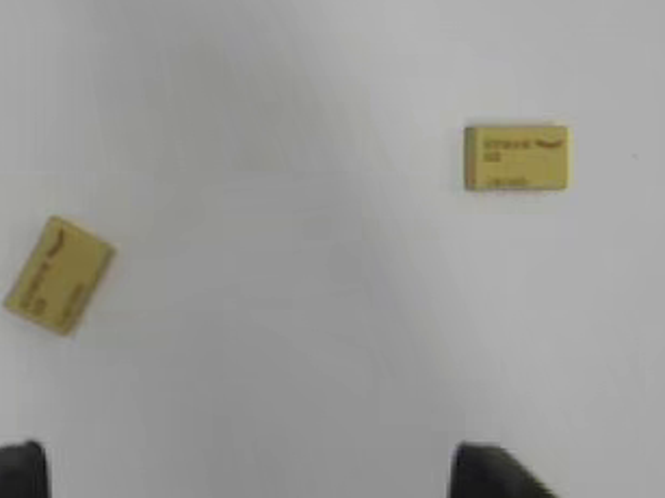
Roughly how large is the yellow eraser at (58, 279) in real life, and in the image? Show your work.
True size ≈ 3.1 cm
Opposite edges: (36, 322), (84, 232)
Size in the image = √((84 - 36)² + (322 - 232)²) = 102 px
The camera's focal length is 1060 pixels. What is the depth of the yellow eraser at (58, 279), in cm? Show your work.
Depth = focal length · true size / size in the image = 1060 · 3.1 / 102 = 32.2 cm
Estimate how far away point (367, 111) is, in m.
0.351
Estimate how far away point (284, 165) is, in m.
0.348
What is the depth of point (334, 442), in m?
0.357
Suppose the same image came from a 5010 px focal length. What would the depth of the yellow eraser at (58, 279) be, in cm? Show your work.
Depth = focal length · true size / size in the image = 5010 · 3.1 / 102 = 152.3 cm
